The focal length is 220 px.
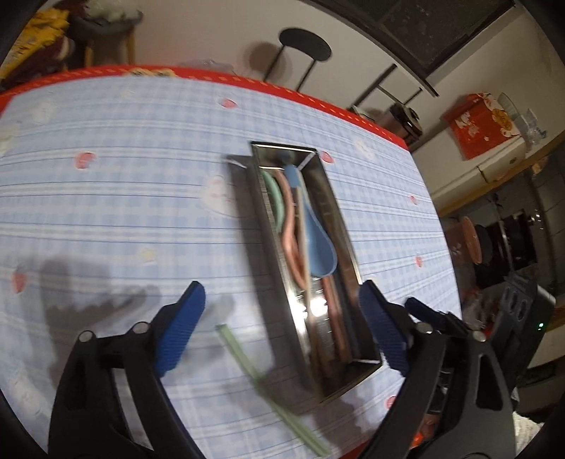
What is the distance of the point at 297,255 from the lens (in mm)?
219

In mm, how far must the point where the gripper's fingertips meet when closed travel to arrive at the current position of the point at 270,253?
85

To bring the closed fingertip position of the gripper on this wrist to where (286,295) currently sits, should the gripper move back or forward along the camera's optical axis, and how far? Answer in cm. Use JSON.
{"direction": "forward", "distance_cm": 5.2}

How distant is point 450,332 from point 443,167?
5.787ft

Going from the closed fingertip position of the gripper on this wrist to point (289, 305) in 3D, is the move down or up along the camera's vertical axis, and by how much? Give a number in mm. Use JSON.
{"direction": "down", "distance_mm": 34}

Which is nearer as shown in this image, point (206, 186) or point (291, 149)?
point (206, 186)

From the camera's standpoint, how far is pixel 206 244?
0.204 metres

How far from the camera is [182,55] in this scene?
0.725 metres

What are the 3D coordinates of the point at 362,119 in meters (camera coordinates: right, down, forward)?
(0.205, -0.275, 0.487)

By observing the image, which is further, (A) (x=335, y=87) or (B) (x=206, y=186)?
(A) (x=335, y=87)

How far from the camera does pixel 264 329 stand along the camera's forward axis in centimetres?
19.7

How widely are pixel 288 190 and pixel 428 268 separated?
1.153 feet

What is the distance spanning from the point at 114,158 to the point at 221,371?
251 millimetres

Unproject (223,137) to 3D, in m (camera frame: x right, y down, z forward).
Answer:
(-0.078, -0.118, 0.263)

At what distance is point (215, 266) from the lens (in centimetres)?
20.1

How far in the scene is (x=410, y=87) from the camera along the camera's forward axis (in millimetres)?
1086

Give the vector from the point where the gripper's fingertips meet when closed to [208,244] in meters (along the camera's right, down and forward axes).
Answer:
(-0.072, -0.017, 0.075)

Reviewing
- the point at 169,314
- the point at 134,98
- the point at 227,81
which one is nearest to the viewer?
the point at 169,314

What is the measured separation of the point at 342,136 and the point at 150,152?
0.343 metres

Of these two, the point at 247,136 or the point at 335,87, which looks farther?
the point at 335,87

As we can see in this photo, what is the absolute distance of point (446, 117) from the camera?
127.7 centimetres

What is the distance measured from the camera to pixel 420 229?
41.5 cm

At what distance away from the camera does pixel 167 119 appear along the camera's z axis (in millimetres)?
234

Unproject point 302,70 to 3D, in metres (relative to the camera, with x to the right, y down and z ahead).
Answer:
(0.106, -0.853, 0.963)

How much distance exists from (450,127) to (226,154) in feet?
6.203

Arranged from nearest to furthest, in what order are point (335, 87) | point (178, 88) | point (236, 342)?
point (236, 342)
point (178, 88)
point (335, 87)

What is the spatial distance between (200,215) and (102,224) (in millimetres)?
106
